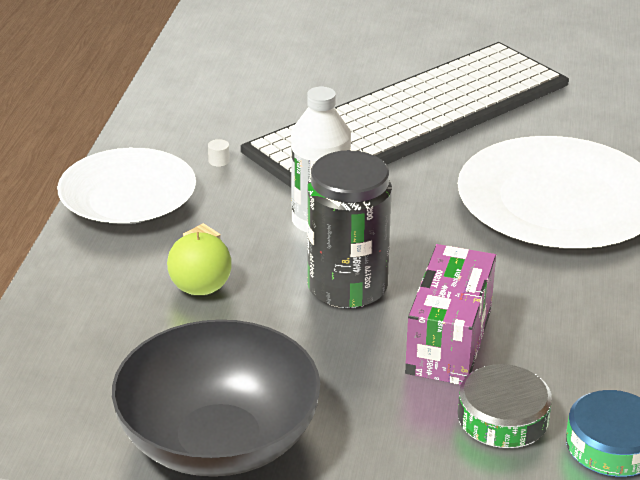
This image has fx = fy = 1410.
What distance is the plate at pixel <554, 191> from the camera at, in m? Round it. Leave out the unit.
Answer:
1.6
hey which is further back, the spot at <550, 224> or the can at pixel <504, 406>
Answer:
spot at <550, 224>
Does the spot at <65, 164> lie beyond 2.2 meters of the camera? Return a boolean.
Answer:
true
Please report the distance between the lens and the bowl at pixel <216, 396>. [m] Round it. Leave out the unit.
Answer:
1.3
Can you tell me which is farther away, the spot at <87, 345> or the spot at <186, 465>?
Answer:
spot at <87, 345>
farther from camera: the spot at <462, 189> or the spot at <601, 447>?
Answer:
spot at <462, 189>
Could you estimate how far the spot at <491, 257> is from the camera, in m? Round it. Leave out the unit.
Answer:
1.4
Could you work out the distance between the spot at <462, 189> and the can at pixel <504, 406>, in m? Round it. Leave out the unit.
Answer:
0.4
